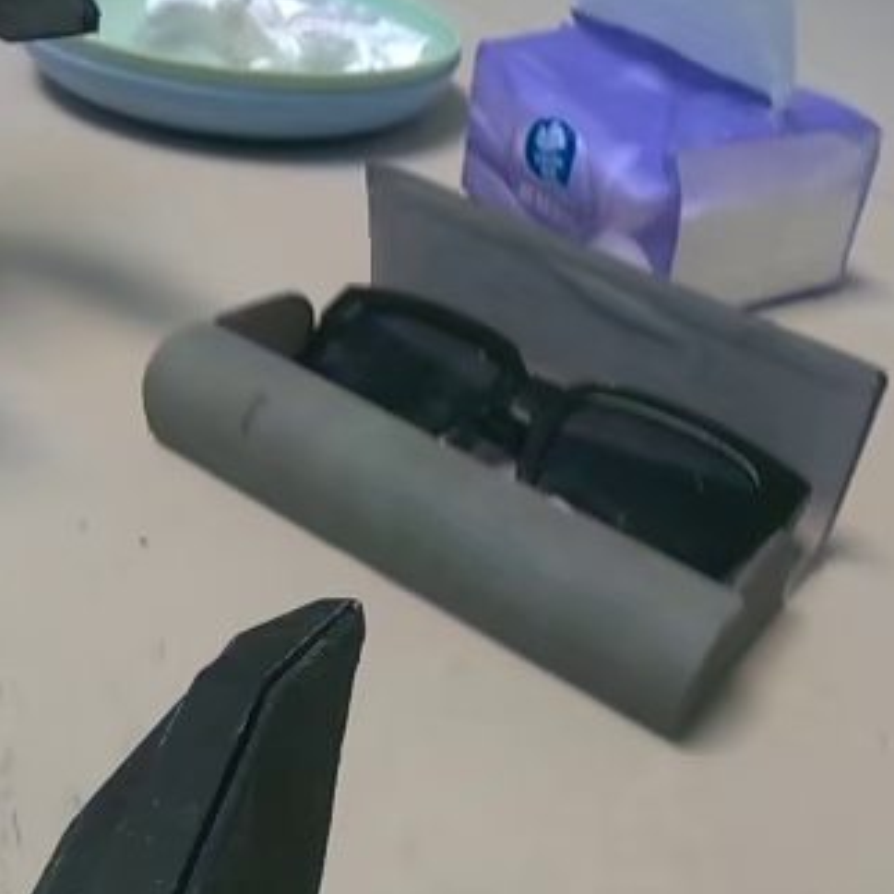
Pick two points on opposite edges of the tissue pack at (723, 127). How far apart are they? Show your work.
True size ≈ 14.5 cm
Edges: (480, 52), (872, 173)
Apparent size = √((872 − 480)² + (173 − 52)²) = 410 px
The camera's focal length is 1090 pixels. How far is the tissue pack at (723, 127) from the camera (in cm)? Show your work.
Depth = focal length × true size / apparent size = 1090 × 14.5 / 410 = 38.5 cm
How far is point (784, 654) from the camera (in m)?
0.244
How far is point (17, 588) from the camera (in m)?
0.218
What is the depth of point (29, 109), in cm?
41.8
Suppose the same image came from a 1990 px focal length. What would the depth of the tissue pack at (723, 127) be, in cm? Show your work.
Depth = focal length × true size / apparent size = 1990 × 14.5 / 410 = 70.4 cm
